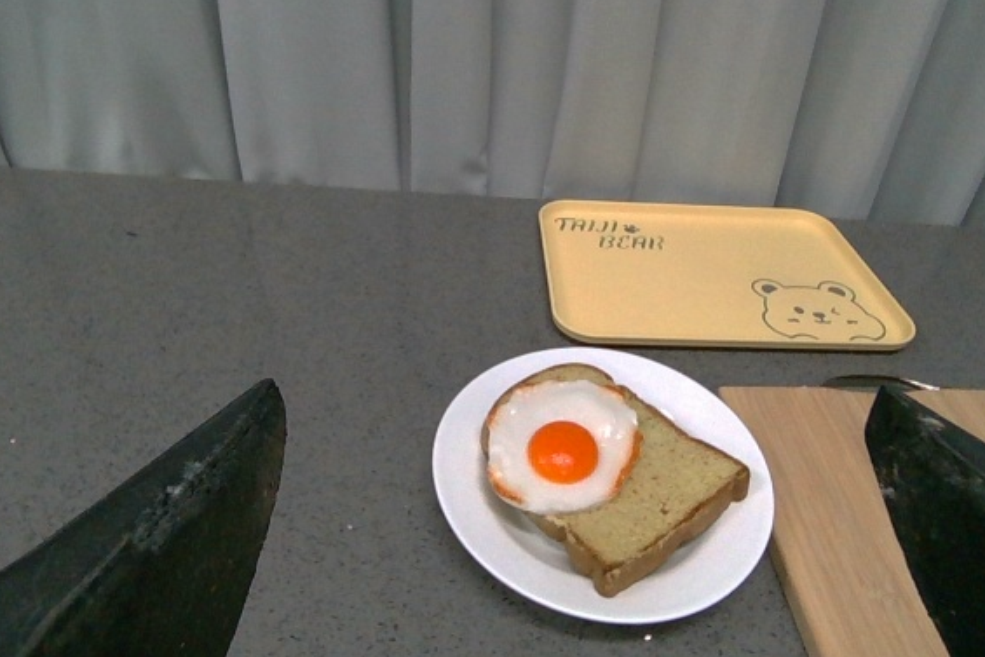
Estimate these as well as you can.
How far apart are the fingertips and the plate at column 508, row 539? About 30 centimeters
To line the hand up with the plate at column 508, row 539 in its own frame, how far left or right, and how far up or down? 1 centimeter to the left, 24 centimeters down
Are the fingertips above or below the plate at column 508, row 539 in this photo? Above
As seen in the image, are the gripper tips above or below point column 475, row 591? Above
